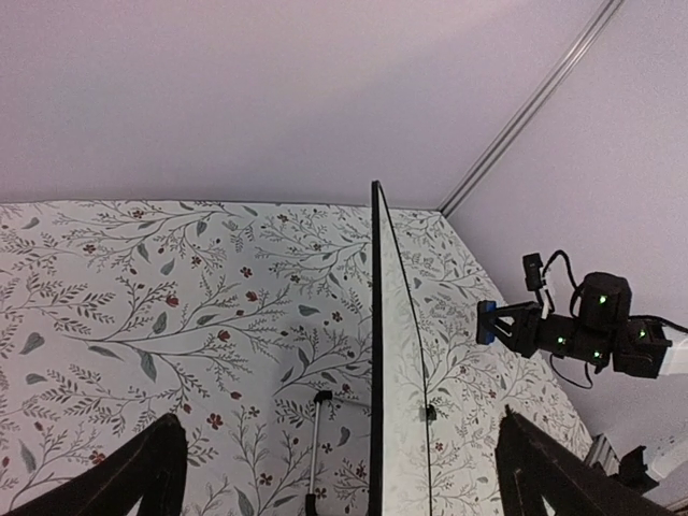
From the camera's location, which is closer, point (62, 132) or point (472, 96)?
point (62, 132)

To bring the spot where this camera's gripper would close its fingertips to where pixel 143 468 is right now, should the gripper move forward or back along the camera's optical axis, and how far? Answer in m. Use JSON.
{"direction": "back", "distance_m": 0.026}

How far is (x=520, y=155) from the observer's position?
0.81 metres

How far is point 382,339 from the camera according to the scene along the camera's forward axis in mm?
202

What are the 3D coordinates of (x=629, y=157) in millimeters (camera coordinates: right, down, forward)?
(626, -207, 606)

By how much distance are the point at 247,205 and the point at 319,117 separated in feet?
0.60

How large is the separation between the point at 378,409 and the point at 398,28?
49.7cm

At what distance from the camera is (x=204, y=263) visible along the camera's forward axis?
459mm

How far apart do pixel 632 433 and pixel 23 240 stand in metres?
1.19

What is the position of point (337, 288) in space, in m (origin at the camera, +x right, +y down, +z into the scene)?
(-0.005, 0.054, 0.556)

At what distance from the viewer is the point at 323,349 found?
1.528ft

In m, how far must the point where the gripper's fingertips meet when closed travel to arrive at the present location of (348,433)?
0.35

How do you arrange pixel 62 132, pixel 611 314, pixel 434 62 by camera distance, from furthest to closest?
pixel 434 62, pixel 611 314, pixel 62 132

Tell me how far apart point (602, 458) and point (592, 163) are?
672mm

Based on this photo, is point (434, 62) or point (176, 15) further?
point (434, 62)

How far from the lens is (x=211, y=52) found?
1.210ft

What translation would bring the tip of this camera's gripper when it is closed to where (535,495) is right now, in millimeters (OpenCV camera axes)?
(51, 11, -22)

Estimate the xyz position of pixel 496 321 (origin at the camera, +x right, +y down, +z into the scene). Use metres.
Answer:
(0.243, 0.107, 0.532)

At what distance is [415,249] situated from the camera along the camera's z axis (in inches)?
29.48

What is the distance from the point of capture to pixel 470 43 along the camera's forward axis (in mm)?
536

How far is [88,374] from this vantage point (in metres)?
0.29

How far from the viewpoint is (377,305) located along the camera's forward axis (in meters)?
0.22

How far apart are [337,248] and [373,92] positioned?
10.41 inches

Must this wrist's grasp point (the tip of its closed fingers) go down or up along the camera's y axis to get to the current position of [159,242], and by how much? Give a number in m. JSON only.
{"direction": "up", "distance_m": 0.066}

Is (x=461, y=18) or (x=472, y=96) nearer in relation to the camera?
(x=461, y=18)

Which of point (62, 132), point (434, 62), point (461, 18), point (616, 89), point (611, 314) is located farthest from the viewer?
point (616, 89)

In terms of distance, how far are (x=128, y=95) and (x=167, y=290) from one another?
0.24 metres
